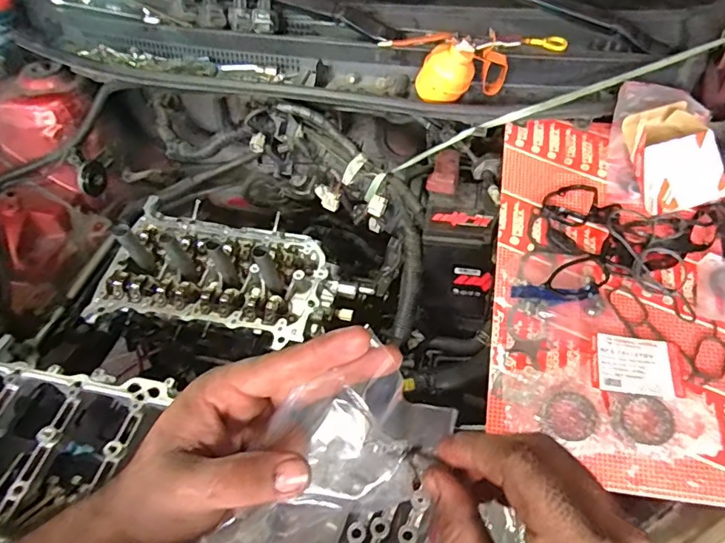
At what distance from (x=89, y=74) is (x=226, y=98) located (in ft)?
0.854

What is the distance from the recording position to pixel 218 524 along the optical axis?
10.27 inches

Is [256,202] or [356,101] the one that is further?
[256,202]

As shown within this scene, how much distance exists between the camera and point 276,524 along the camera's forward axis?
57.8 cm

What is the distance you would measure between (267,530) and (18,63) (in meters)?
1.064

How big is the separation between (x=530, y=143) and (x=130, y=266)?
0.737m

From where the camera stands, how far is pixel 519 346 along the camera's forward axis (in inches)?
25.03

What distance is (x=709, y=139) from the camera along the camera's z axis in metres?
0.654

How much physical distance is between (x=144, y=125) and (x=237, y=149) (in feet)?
0.728

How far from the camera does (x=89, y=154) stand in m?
1.118

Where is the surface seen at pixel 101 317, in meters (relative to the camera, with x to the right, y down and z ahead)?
(-0.460, 0.082, 0.962)

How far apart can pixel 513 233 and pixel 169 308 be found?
0.604 m

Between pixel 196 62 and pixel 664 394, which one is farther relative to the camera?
pixel 196 62

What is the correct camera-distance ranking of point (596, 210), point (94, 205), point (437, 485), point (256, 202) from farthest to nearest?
1. point (256, 202)
2. point (94, 205)
3. point (596, 210)
4. point (437, 485)

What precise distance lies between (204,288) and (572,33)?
2.552ft

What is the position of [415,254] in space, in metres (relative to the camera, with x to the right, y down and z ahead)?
(0.085, -0.026, 0.826)

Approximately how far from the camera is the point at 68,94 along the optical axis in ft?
3.610

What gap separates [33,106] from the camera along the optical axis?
1100 mm

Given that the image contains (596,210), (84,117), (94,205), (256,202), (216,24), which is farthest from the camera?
(256,202)

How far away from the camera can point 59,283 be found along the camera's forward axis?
1.182 metres

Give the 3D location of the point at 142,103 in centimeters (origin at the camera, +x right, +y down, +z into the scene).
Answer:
(-49.1, -37.8, 121.6)

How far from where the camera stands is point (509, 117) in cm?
79.1

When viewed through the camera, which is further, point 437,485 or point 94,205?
point 94,205
